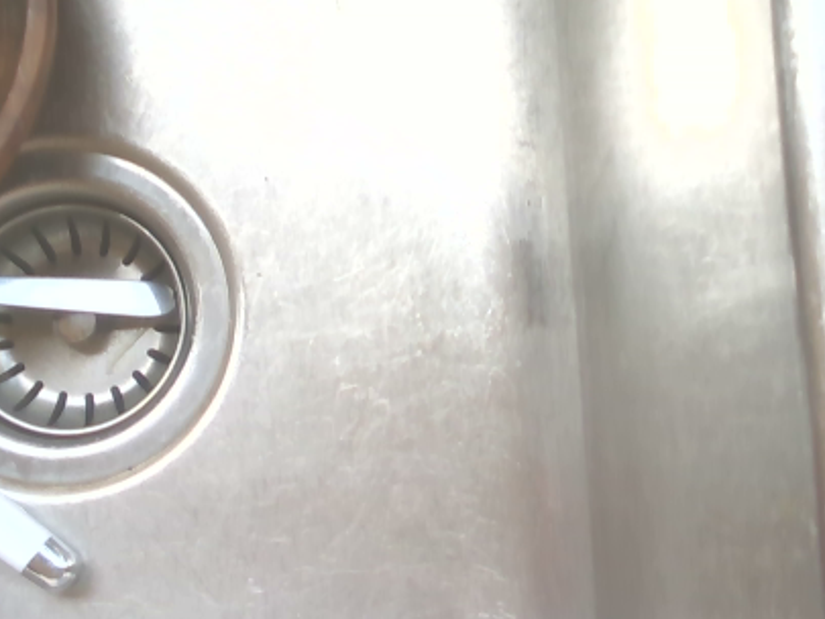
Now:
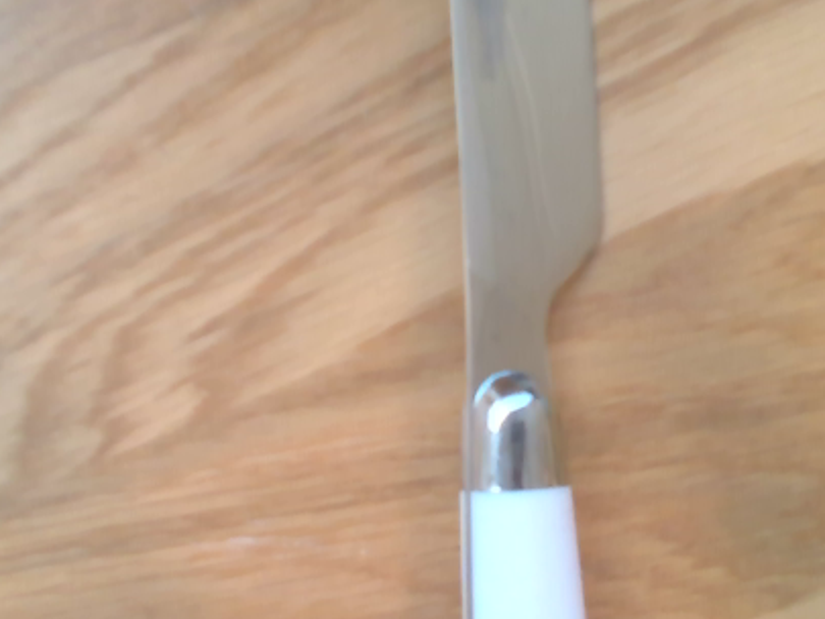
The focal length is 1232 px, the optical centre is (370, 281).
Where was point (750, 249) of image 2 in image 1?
out of view
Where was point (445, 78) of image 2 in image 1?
out of view
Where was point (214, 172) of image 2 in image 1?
out of view
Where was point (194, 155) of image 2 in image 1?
out of view
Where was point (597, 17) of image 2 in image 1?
out of view
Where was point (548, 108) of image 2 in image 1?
out of view
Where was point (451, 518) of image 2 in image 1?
out of view
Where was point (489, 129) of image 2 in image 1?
out of view
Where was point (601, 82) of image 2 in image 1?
out of view
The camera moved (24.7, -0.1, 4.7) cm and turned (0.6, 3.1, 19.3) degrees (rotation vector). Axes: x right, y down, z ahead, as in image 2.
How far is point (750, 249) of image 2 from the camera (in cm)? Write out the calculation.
In image 1: out of view, so can't triangulate
Depth ≈ 16.0 cm
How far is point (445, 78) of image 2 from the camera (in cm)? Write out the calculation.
In image 1: out of view, so can't triangulate
Depth ≈ 16.2 cm
